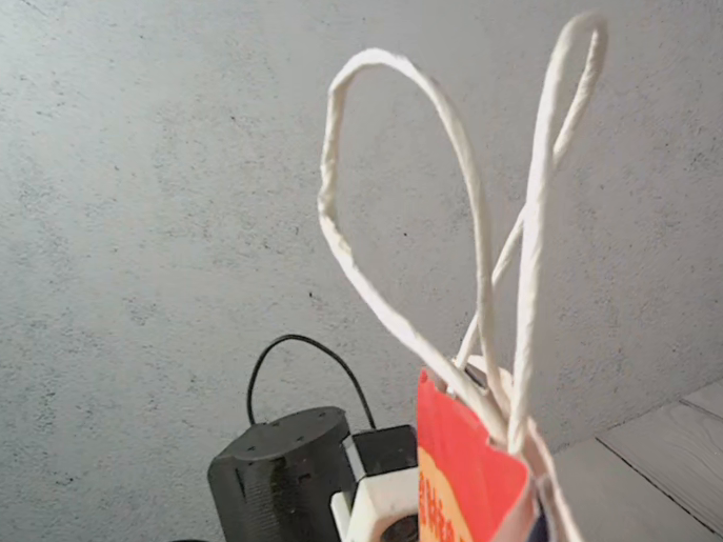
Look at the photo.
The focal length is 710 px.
pixel column 298, row 298 depth: 0.73 m
3D dist pixel column 664, row 212 to pixel column 298, row 298: 0.41 m
pixel column 675, row 262 z-depth: 0.78 m
pixel column 4, row 333 distance to camera: 0.71 m
